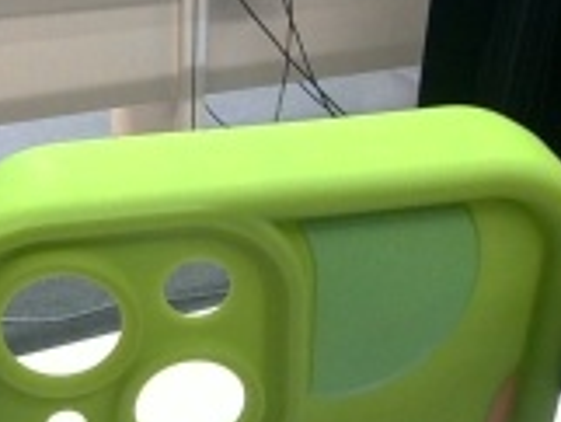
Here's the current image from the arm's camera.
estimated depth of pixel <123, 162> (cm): 8.3
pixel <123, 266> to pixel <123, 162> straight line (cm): 1.2
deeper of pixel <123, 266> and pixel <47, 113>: pixel <47, 113>
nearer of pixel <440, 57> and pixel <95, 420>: pixel <95, 420>
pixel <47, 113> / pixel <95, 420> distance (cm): 162.5
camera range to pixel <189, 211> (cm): 7.9
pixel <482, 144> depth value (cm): 8.8
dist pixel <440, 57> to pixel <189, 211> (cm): 143.2
